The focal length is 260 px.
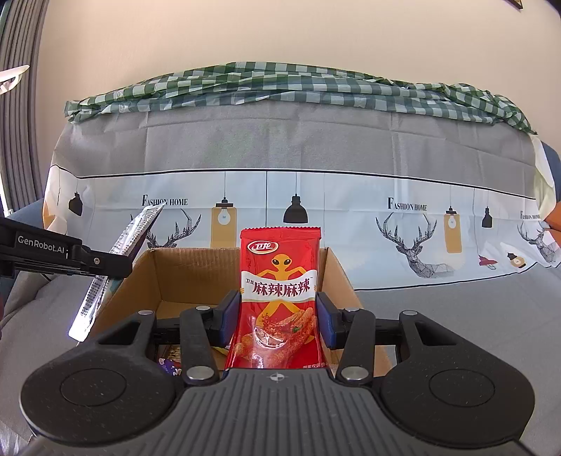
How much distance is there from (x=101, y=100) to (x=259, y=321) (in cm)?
72.4

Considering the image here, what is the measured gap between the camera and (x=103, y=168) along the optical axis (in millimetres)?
580

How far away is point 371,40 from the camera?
0.65 meters

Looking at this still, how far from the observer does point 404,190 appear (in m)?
0.62

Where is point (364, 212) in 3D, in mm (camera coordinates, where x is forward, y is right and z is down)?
(619, 212, -56)

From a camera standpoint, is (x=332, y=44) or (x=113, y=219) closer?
(x=113, y=219)

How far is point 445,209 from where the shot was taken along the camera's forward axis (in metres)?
0.63

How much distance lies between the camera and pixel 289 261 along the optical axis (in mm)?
161

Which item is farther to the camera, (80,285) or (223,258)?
(80,285)

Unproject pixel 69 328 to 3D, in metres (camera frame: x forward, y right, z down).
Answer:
(0.335, -0.371, 0.167)

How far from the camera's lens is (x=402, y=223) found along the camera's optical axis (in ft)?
2.05

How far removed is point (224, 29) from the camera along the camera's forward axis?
0.63 metres

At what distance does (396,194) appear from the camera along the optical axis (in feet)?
2.03

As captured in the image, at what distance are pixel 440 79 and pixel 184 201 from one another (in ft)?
3.07

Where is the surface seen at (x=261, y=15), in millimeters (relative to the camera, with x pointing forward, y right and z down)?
(619, -52, -699)

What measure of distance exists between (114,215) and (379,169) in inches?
27.54

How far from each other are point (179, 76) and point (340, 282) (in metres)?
0.72

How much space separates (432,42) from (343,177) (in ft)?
2.24

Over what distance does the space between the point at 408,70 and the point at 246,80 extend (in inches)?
21.90

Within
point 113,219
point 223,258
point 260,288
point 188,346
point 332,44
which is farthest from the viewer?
point 332,44

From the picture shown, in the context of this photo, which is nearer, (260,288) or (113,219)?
(260,288)

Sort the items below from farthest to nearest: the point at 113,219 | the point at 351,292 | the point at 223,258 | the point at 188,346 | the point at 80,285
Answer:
the point at 113,219 > the point at 80,285 > the point at 223,258 > the point at 351,292 > the point at 188,346

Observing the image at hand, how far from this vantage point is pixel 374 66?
677 millimetres
